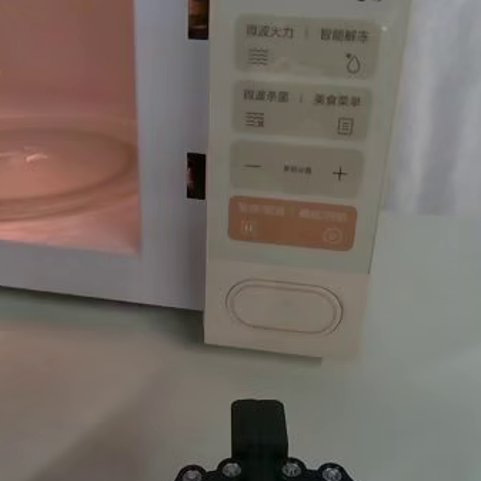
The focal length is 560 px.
The longest visible dimension of the button near <283, 307> is 58 millimetres.
Judging by eye, the button near <283, 307> is 279 millimetres from the camera.
